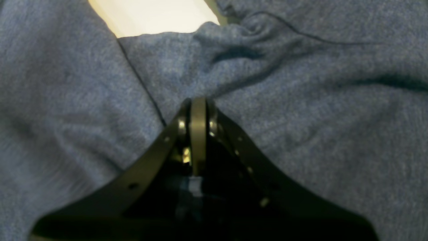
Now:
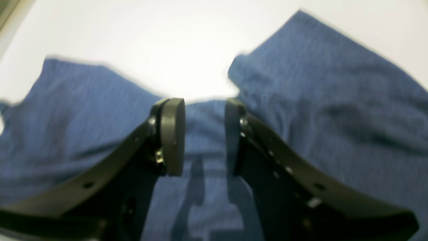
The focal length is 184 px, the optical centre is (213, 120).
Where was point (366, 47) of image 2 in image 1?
out of view
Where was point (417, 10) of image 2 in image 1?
out of view
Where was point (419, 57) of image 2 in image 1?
out of view
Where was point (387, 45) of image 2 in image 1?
out of view
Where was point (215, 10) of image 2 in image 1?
out of view
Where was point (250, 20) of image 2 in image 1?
out of view
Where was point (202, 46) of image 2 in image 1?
out of view
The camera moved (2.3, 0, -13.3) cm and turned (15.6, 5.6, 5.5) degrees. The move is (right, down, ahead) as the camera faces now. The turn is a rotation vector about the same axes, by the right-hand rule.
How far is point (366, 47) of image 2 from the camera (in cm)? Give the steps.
In image 1: out of view, so can't triangulate
Depth by eye ≈ 24.6 cm
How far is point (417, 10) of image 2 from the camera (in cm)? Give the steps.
In image 1: out of view, so can't triangulate
Depth by eye ≈ 25.3 cm
